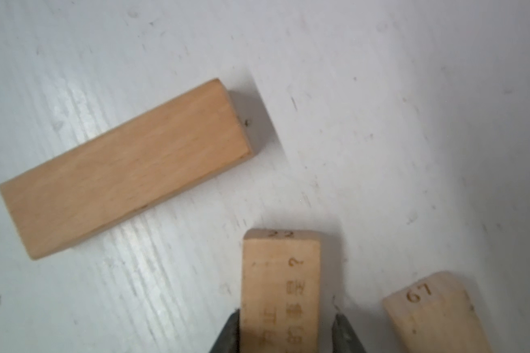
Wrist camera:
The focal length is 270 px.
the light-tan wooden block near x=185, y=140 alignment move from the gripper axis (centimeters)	3 left, 6 up
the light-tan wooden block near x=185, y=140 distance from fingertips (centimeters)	7
